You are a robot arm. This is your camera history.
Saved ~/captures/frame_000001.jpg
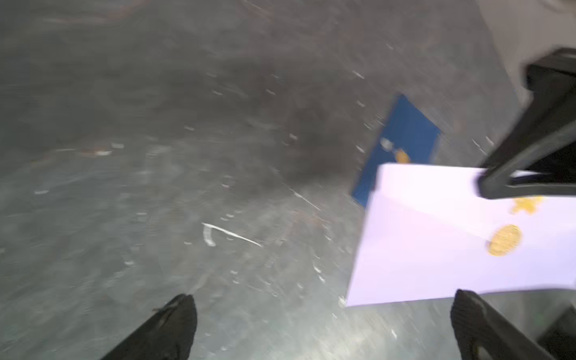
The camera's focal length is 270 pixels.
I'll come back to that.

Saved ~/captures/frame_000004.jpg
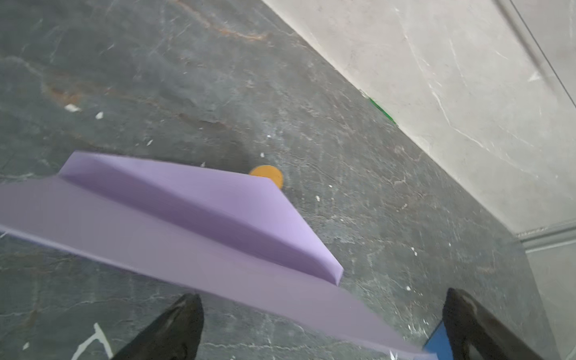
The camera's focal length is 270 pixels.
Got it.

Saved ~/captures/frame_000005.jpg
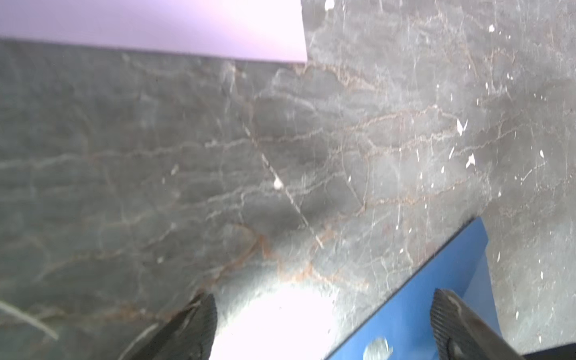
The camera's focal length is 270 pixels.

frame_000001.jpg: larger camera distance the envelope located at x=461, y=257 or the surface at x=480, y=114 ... The surface at x=480, y=114
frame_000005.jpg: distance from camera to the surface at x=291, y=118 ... 4.4 inches
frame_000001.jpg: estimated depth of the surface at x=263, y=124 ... 14.7 inches
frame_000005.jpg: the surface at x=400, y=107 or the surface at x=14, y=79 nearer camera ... The surface at x=14, y=79
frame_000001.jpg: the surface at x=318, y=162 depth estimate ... 15.2 inches
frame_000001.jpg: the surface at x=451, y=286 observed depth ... 7.7 inches
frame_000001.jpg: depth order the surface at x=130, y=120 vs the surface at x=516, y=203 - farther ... The surface at x=130, y=120
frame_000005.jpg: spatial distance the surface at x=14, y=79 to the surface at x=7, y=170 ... 0.9 inches
